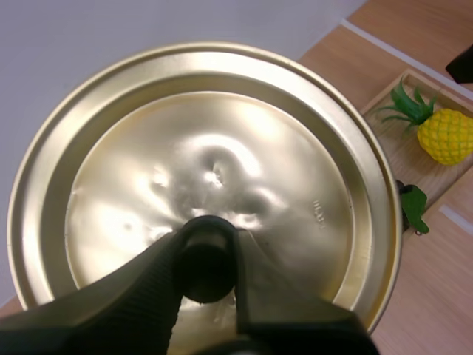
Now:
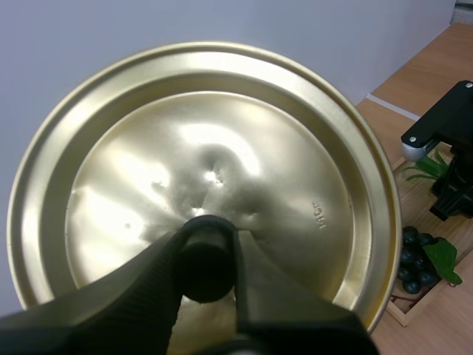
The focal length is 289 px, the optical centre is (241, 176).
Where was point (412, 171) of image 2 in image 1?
[387, 112]
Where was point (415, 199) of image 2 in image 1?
[388, 143]
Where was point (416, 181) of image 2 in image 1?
[390, 123]
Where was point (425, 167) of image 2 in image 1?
[401, 106]
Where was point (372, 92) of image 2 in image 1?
[347, 17]
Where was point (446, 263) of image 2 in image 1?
[417, 212]
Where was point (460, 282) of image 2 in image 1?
[427, 230]
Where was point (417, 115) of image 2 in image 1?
[396, 48]
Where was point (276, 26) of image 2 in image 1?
out of view
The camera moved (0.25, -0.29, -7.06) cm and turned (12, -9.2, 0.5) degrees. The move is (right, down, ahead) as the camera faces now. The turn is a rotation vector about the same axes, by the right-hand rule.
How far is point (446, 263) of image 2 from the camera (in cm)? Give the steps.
Match in image 1: (417, 212)
Lens distortion: small
With the camera's turn undone = (417, 212) rotated by (-12, 9.2, -0.5) degrees = (501, 283)
Parallax in x = 501 - 446 = 55 px
Pixels from centre = 501 - 241 = 260 px
Depth = (focal length × move right - pixels from centre × move ahead) / parallax = (289 × 0.25 - 260 × (-7.06)) / 55 = (72.25 - (-1835.6)) / 55 = 1907.85 / 55 = 34.7 cm
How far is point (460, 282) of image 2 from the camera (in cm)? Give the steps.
Match in image 1: (427, 230)
Lens distortion: small
With the camera's turn undone = (427, 230) rotated by (-12, 9.2, -0.5) degrees = (519, 307)
Parallax in x = 519 - 460 = 59 px
Pixels from centre = 519 - 241 = 278 px
Depth = (focal length × move right - pixels from centre × move ahead) / parallax = (289 × 0.25 - 278 × (-7.06)) / 59 = (72.25 - (-1962.68)) / 59 = 2034.93 / 59 = 34.5 cm
